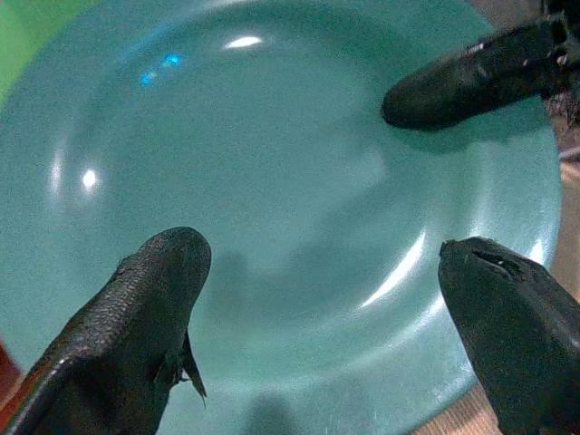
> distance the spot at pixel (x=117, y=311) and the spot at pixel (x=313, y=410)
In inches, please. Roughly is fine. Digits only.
3
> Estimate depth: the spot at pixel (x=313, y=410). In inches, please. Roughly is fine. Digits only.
4
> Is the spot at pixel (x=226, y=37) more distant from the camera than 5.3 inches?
yep
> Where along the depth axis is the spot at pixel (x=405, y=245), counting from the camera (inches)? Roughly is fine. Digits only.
6
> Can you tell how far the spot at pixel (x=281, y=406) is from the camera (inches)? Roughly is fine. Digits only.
5
